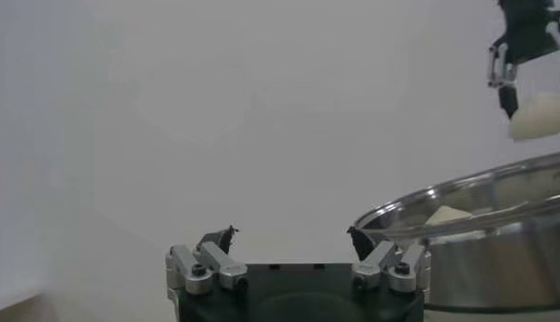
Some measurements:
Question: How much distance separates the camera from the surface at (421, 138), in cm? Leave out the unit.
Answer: 58.6

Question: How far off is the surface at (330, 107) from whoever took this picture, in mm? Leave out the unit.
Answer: 587

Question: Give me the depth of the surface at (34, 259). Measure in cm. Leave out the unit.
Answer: 59.4

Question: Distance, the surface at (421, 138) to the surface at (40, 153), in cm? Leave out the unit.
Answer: 74.4

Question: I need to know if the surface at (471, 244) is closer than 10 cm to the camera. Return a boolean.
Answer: false

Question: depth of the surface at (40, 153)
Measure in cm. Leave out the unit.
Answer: 59.8

